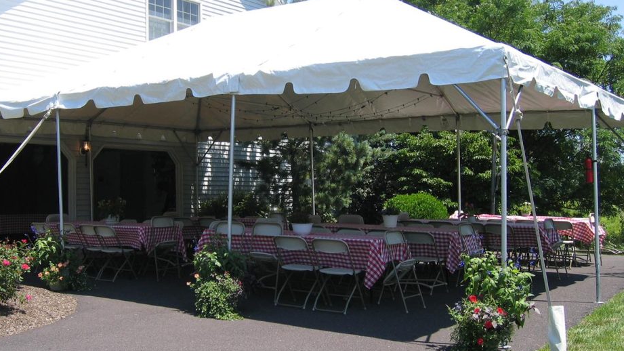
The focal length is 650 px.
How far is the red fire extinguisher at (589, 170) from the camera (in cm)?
853.9
